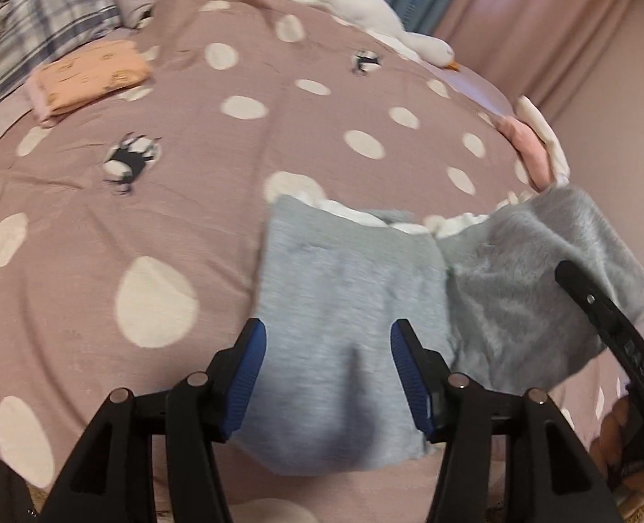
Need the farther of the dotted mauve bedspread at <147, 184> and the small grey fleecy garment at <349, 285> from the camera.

dotted mauve bedspread

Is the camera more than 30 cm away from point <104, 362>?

No

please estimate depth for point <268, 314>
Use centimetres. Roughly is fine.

17

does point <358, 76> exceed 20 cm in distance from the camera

Yes

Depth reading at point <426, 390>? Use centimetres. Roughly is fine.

7

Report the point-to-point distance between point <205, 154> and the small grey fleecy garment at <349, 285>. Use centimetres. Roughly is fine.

22

